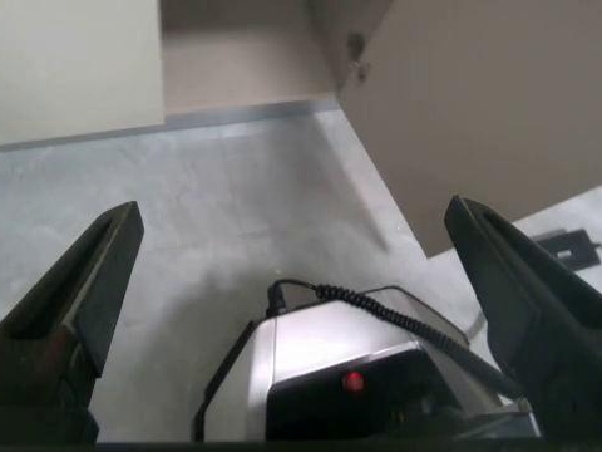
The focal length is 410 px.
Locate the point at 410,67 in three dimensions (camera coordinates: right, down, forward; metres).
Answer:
(0.182, -0.269, 0.716)

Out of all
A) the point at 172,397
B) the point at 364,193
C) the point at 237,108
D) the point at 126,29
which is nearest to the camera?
the point at 126,29

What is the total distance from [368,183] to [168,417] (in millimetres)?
673

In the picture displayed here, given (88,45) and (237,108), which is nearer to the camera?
(88,45)

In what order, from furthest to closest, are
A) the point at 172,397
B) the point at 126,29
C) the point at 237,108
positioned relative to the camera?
1. the point at 237,108
2. the point at 172,397
3. the point at 126,29

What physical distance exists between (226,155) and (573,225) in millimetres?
943

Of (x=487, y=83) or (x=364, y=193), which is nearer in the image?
(x=487, y=83)

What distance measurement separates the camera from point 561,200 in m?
0.572

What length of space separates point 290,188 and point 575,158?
21.76 inches

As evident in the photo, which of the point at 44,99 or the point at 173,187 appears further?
the point at 173,187

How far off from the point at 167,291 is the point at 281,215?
0.298 m

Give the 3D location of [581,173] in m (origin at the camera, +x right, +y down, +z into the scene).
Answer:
(0.342, -0.064, 0.535)

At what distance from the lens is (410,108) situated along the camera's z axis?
0.751m

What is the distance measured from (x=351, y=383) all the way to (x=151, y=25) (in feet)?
1.899

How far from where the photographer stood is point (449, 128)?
687 millimetres

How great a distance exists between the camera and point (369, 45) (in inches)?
31.00

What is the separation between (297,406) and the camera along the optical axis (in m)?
0.566

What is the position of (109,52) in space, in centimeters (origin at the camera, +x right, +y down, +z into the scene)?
(-27.8, -25.2, 57.1)

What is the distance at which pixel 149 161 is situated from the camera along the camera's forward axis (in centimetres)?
86.1

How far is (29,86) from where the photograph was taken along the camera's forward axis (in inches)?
22.70

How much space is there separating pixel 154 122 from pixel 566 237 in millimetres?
1023

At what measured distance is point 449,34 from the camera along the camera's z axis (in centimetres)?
62.9

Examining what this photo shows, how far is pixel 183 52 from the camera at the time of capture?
0.833 metres
